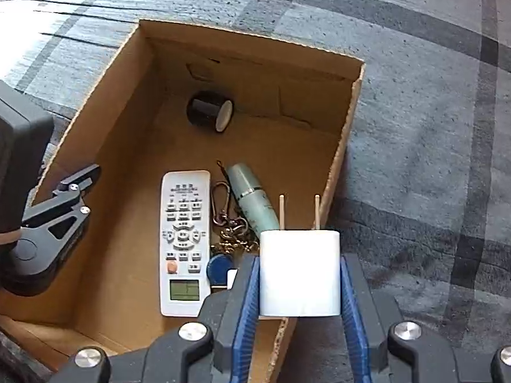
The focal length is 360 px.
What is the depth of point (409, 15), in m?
0.443
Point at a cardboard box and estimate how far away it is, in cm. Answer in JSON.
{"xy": [295, 94], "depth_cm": 32.7}
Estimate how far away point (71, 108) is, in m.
0.371
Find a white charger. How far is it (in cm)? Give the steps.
Location: (298, 263)
Edges: (260, 255), (339, 255)
Apparent size = 339 − 260 = 79 px
Actual size ≈ 2.6 cm
Depth = focal length × actual size ÷ apparent size = 360 × 2.6 ÷ 79 = 11.8 cm
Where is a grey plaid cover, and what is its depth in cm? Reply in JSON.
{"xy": [496, 195], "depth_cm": 34.0}
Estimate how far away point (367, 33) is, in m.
0.426
